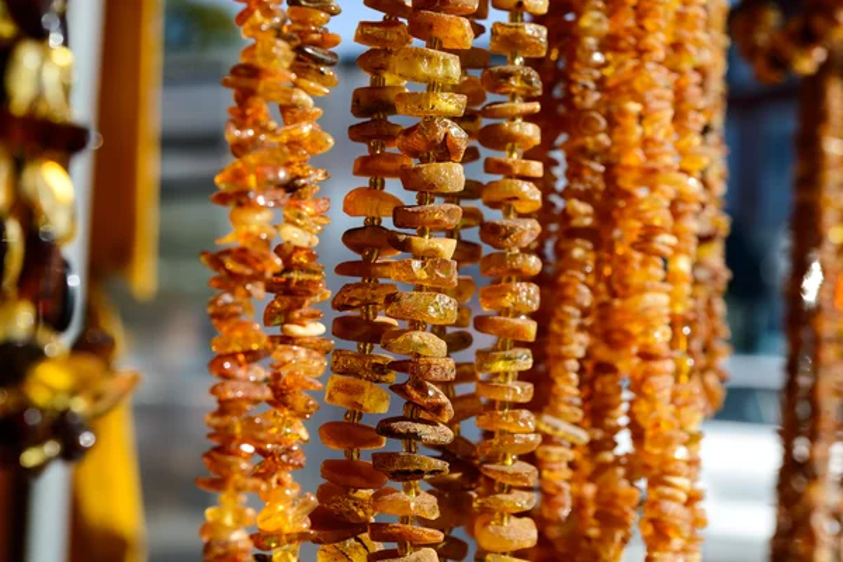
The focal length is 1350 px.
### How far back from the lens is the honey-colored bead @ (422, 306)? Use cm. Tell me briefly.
The z-distance from the camera to the honey-colored bead @ (422, 306) is 24.3cm.

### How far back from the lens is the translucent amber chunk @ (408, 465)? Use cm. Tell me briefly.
The z-distance from the camera to the translucent amber chunk @ (408, 465) is 24.2cm.

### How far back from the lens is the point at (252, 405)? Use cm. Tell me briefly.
The z-distance from the camera to the point at (252, 405) is 27.1cm.

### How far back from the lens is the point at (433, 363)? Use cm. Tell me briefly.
The z-distance from the camera to the point at (433, 363) is 24.4cm.

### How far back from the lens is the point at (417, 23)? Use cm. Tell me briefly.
The z-distance from the camera to the point at (417, 23) is 24.9cm.

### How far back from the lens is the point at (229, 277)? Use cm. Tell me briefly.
The z-distance from the camera to the point at (229, 277) is 27.0cm.

